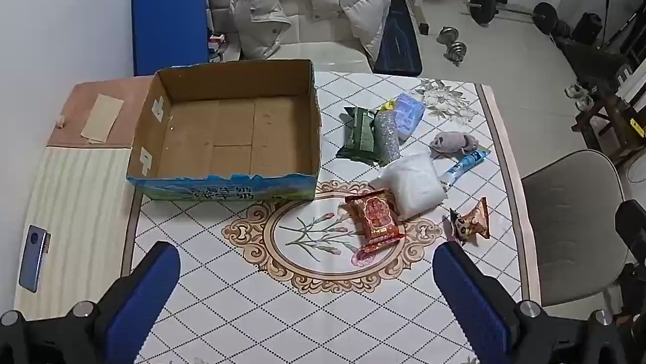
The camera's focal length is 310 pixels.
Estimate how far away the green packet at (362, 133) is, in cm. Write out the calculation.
Real size ≈ 10.0 cm
Opposite edges: (357, 161), (367, 109)
Size in pixels = √((367 − 357)² + (161 − 109)²) = 53 px
Depth = focal length × real size / size in pixels = 310 × 10.0 / 53 = 58.5 cm
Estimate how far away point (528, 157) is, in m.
1.383
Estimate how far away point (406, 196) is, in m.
0.504
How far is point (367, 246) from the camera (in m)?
0.484
